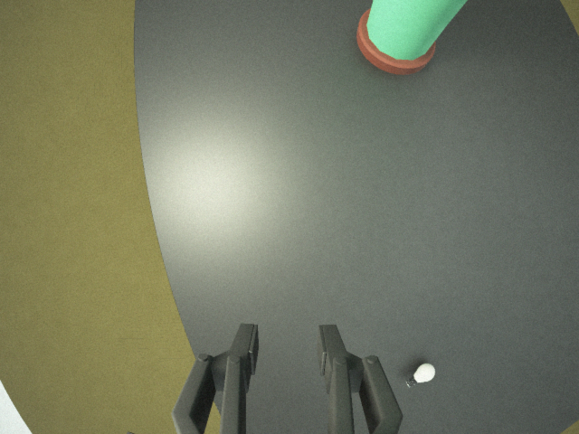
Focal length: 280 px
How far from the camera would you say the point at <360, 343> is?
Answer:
Approx. 284 mm.
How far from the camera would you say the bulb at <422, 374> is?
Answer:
Approx. 261 mm.
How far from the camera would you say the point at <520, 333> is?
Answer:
Approx. 262 mm.
